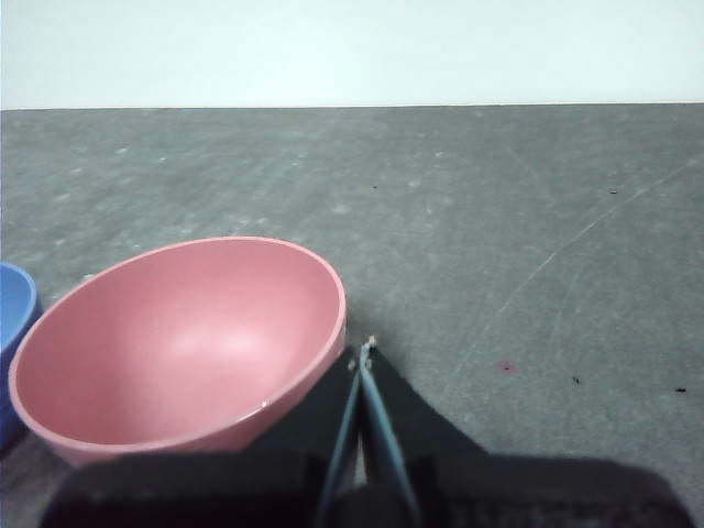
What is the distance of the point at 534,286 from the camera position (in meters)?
0.355

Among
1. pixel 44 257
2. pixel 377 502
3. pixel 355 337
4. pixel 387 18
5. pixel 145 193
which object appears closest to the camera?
pixel 377 502

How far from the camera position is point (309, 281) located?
281 millimetres

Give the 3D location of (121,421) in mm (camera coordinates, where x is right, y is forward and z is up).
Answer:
(-124, 258, -83)

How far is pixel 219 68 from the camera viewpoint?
2.622ft

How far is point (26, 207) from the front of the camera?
539 mm

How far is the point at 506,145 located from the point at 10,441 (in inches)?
21.11

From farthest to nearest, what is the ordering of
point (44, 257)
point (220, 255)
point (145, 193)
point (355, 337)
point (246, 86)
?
point (246, 86)
point (145, 193)
point (44, 257)
point (355, 337)
point (220, 255)

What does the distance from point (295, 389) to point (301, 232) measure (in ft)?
0.882

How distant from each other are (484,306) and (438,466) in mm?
292

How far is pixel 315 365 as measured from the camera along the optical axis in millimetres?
201

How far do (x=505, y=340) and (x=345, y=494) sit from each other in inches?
9.86

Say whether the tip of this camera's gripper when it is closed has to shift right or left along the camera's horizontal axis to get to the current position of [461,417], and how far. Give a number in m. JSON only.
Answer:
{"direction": "right", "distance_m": 0.054}

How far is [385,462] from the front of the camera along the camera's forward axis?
0.090m

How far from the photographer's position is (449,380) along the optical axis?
0.945 feet

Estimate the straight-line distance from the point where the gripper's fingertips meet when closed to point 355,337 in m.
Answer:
0.193

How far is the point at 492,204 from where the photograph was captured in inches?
18.33

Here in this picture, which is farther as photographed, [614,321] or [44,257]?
[44,257]

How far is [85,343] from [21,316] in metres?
0.068

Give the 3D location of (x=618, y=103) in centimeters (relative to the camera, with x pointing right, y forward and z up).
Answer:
(35.6, 68.8, 21.9)

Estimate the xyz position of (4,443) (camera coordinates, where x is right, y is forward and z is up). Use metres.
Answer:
(-0.195, 0.271, -0.099)

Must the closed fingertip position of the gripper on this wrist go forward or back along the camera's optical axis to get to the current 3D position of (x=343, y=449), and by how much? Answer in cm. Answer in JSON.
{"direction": "back", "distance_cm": 4.0}

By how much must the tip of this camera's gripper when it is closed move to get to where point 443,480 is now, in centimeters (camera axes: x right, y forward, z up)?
(0.9, -7.8, 0.2)

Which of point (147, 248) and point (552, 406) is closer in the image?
point (552, 406)

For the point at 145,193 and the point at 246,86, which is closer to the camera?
the point at 145,193

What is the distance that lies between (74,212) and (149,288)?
293 mm

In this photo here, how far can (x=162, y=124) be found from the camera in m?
0.765
